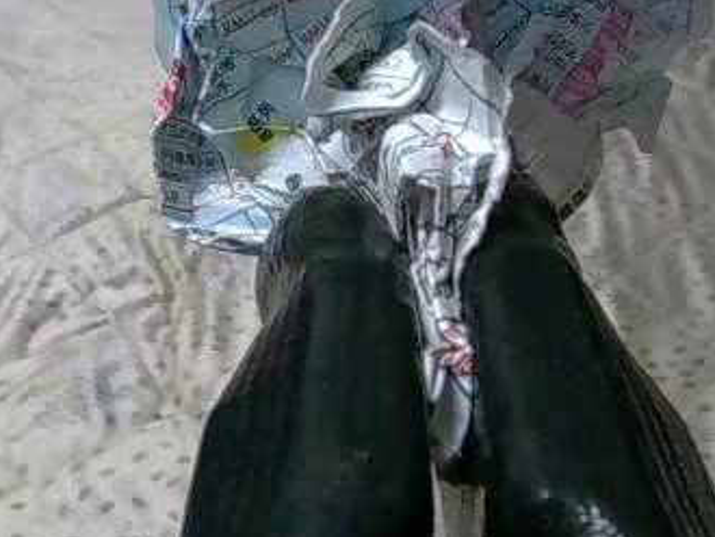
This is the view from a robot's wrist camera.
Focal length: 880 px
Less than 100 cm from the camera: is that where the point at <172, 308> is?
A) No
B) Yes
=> B
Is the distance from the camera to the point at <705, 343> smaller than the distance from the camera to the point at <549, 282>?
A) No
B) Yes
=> A
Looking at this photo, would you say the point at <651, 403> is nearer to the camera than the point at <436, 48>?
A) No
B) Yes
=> B
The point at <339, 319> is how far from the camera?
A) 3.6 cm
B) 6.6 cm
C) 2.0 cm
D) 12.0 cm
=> B
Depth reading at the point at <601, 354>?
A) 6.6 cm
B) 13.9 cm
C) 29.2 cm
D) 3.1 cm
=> A
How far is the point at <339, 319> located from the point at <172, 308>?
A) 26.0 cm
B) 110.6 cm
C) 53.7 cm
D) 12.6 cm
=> C
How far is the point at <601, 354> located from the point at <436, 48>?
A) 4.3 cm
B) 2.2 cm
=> A
